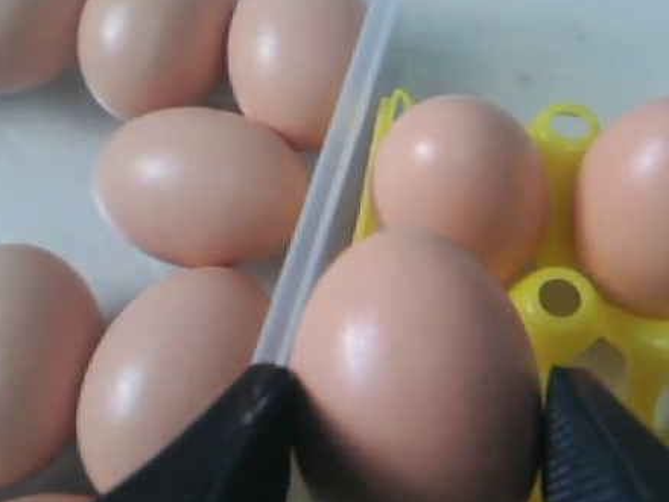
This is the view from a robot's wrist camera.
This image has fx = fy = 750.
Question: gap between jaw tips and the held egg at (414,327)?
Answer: 0.021 meters

